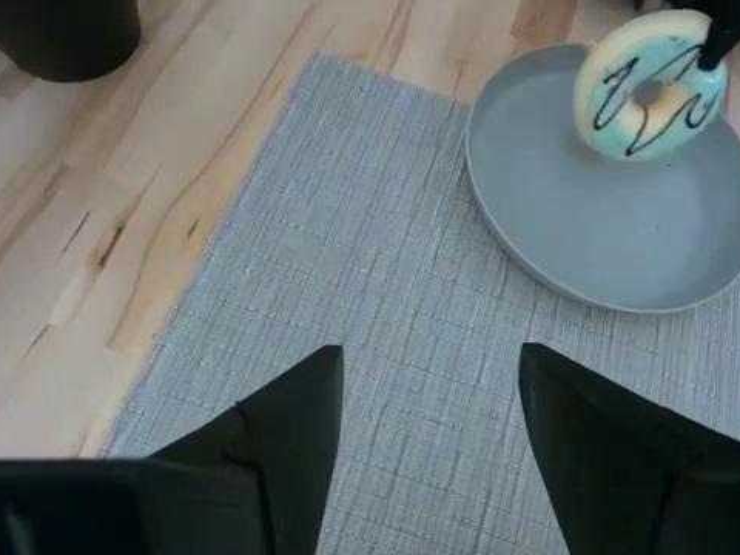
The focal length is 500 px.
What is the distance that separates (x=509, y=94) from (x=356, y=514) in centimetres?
28.1

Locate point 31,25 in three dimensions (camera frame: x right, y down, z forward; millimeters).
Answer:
(-179, -133, 270)

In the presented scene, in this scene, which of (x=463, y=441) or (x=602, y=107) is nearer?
(x=463, y=441)

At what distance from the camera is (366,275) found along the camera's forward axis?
288mm

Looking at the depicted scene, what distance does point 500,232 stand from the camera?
0.938 feet

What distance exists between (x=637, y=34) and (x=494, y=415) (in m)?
0.215

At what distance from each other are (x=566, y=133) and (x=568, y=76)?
0.049m

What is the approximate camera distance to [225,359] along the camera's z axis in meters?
0.263

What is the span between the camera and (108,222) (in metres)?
0.285

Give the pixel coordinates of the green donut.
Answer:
[649, 87]

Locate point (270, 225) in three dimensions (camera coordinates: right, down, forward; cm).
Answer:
(-5.8, -3.0, 29.4)

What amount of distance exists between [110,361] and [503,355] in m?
0.208

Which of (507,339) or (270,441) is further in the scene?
(507,339)

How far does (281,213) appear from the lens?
29.8cm

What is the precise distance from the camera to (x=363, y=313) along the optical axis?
279 millimetres

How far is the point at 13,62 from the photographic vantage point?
319 millimetres

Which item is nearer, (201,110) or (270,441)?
(270,441)

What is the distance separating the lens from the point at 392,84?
34.2 cm
